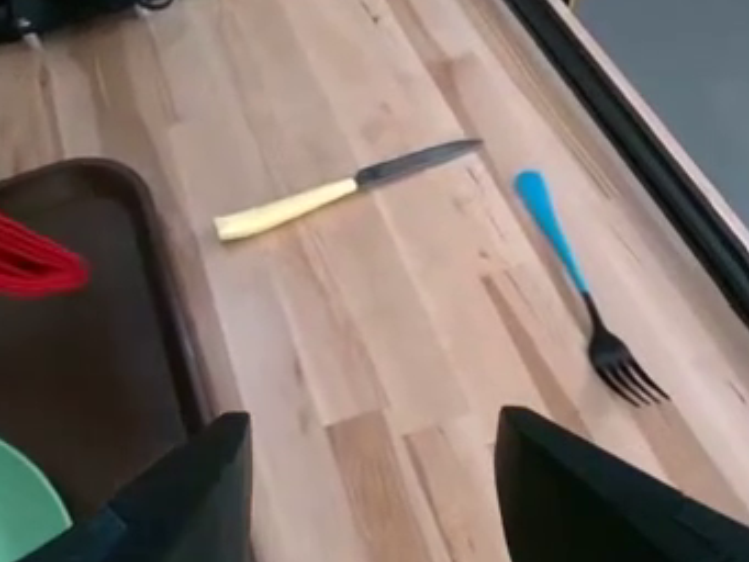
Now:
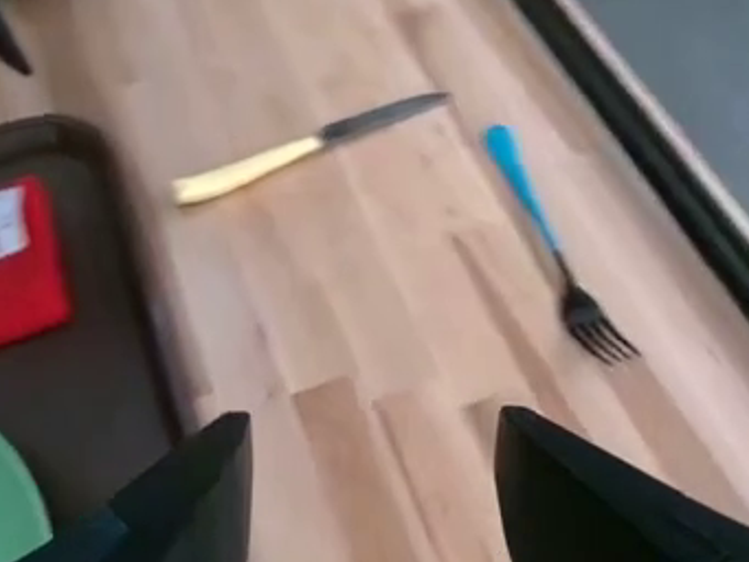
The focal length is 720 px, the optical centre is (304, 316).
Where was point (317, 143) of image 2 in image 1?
[354, 185]
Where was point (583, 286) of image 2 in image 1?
[611, 328]
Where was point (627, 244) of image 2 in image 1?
[656, 289]
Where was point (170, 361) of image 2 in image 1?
[207, 390]
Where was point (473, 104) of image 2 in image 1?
[505, 150]
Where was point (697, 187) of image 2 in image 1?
[726, 235]
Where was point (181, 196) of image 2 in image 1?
[221, 233]
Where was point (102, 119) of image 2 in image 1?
[146, 160]
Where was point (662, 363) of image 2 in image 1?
[688, 403]
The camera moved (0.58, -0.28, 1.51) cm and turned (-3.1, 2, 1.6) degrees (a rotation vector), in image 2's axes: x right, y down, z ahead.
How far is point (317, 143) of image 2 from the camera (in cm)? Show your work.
In image 1: (354, 185)
Lens distortion: small
With the camera's turn undone = (354, 185) rotated by (3.1, -2, -1.6) degrees = (325, 144)
Shift in x = 325 - 317 = 8 px, too small to triangulate
Depth by eye ≈ 51.6 cm
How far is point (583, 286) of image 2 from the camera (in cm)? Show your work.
In image 1: (611, 328)
Lens distortion: small
With the camera's turn undone = (611, 328) rotated by (3.1, -2, -1.6) degrees = (582, 281)
Shift in y = 281 - 286 = -5 px, too small to triangulate
Depth by eye ≈ 44.8 cm
